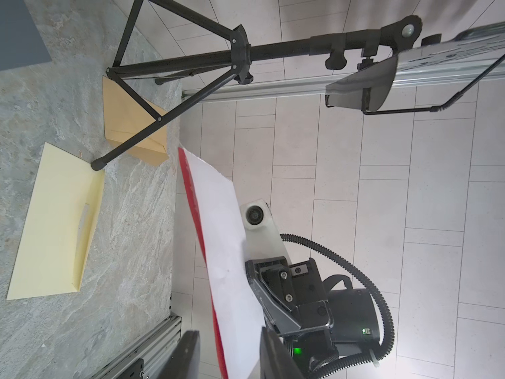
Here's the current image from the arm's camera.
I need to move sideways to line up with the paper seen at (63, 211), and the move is 28.1 cm left.
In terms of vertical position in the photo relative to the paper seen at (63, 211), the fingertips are further down.
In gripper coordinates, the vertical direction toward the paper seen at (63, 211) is down.
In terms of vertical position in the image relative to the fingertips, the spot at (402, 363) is further down.
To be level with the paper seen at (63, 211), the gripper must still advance 27.3 cm.
